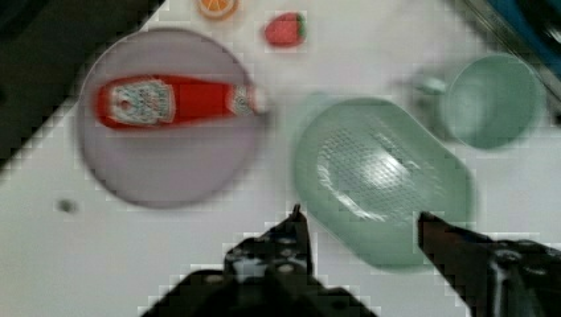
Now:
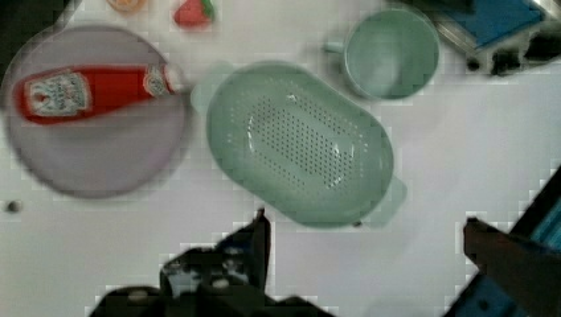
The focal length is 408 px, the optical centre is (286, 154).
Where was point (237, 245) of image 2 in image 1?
on the gripper
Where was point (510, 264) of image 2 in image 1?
on the gripper
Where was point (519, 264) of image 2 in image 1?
on the gripper
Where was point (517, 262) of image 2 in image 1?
on the gripper
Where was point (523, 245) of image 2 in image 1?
on the gripper
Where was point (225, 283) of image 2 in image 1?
on the gripper
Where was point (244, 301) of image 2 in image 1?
on the gripper
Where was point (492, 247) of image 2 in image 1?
on the gripper
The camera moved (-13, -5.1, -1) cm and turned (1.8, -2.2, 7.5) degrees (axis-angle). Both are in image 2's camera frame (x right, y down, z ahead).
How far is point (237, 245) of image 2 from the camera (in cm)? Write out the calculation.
Match in image 1: it moves with the camera, so can't triangulate
Estimated depth ≈ 12.5 cm
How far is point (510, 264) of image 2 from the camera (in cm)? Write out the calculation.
Match in image 1: it moves with the camera, so can't triangulate
Estimated depth ≈ 13.8 cm
